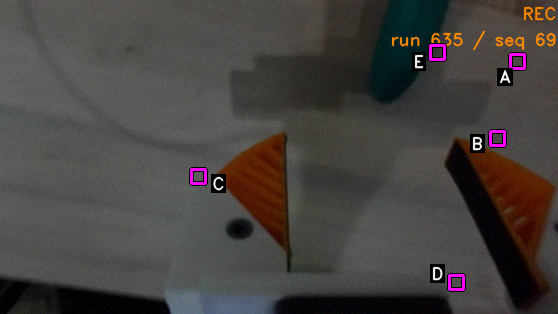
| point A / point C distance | 249 millimetres |
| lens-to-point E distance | 231 millimetres |
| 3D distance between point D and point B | 153 millimetres |
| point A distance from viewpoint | 231 millimetres |
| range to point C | 286 millimetres |
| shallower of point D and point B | Point B |
